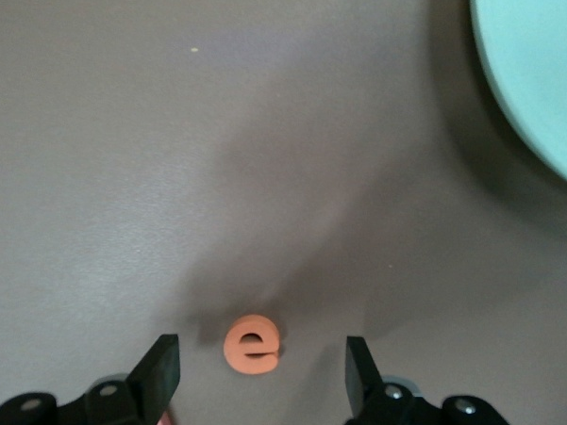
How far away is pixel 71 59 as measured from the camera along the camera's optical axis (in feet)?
0.52

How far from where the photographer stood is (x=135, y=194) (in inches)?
6.50

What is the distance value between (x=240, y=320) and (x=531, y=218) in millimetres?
144

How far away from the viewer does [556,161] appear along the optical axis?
0.14 metres

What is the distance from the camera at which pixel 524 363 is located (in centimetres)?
17.5

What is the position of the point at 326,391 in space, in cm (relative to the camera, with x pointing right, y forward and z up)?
(2.1, 17.5, -8.7)

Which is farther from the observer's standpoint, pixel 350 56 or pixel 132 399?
pixel 350 56

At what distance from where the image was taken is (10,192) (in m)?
0.16

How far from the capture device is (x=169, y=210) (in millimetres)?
166

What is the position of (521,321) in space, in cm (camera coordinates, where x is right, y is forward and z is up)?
(11.6, 17.3, -5.3)

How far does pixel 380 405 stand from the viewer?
0.10 metres

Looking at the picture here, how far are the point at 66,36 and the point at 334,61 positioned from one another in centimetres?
11.6

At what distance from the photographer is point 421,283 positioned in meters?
0.17

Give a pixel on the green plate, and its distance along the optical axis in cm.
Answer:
(541, 75), 15.6 cm

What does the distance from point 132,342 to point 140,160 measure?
0.09 metres

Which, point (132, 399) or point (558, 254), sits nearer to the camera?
point (132, 399)

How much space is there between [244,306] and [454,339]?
0.10 m

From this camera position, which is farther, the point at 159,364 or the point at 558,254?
the point at 558,254
